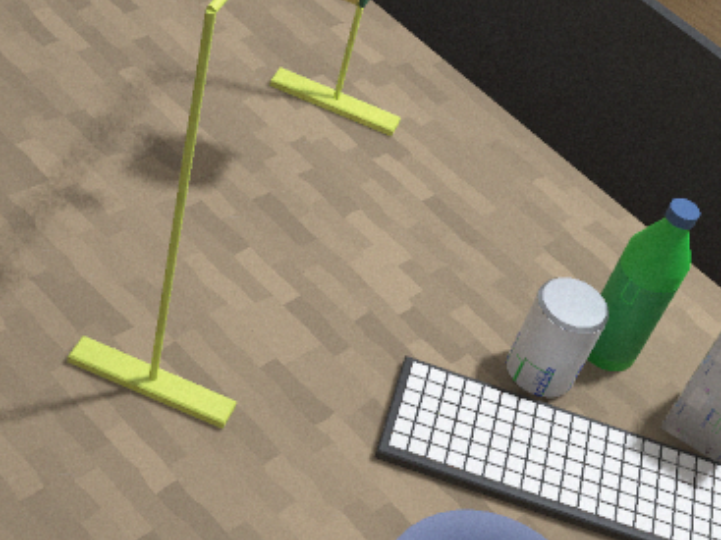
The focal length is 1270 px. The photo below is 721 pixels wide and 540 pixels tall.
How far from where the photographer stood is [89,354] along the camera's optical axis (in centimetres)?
119.1

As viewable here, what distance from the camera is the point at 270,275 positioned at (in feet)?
4.37

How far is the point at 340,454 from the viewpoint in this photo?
1.19 m

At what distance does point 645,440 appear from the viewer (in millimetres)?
1264

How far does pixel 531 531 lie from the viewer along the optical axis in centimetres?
115.0

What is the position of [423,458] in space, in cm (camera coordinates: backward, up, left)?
(-119.0, -17.8, -5.9)

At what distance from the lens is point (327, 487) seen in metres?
1.16

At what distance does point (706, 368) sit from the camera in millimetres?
1231

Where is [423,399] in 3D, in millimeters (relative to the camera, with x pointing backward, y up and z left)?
(-1237, -127, -62)

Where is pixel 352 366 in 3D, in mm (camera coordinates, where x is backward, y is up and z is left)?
(-1270, -97, 8)

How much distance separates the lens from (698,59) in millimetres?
1595

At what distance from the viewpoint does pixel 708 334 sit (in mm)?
1420

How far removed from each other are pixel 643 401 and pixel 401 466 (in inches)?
11.65
